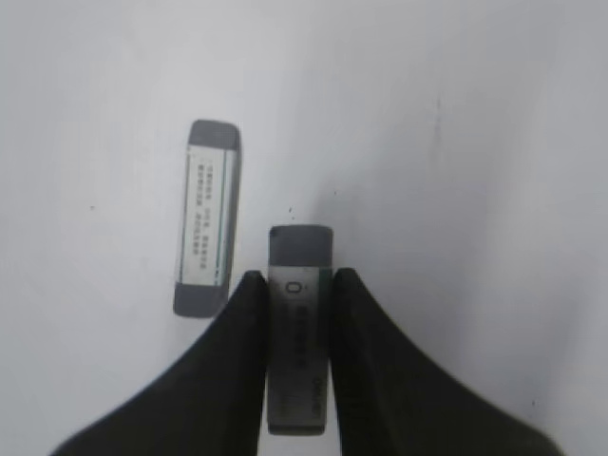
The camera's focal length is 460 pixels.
<question>Any idea how wide the grey eraser at (299, 328) is (centimeters)? Reply in plain English.</question>
<answer>Looks like 1.2 cm.</answer>
<question>What's your best estimate of how long the grey eraser at (299, 328) is (centimeters)? Reply in plain English.</question>
<answer>Approximately 4.9 cm.</answer>
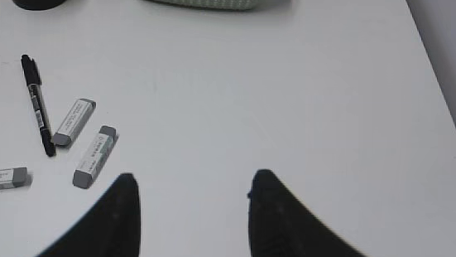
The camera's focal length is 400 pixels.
<question>Any idea how wide the eraser at (94, 156) is (centimeters)? Reply in plain English.</question>
<answer>Looks like 2.0 cm.</answer>
<question>What's your best estimate of how long the eraser at (94, 156) is (centimeters)? Reply in plain English.</question>
<answer>Approximately 6.3 cm.</answer>
